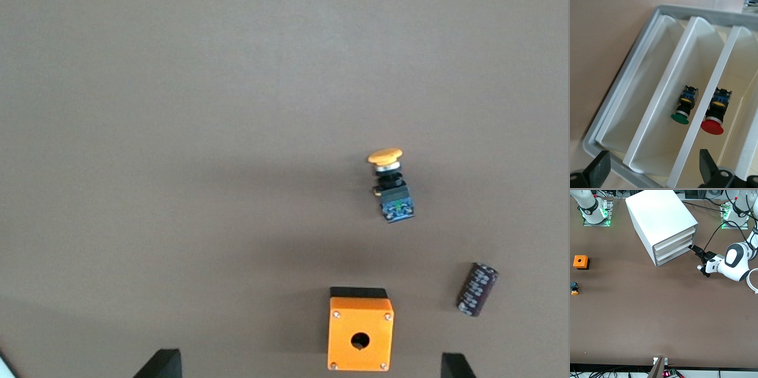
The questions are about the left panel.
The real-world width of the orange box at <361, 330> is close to 0.073 m.
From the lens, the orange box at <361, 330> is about 0.501 m away.
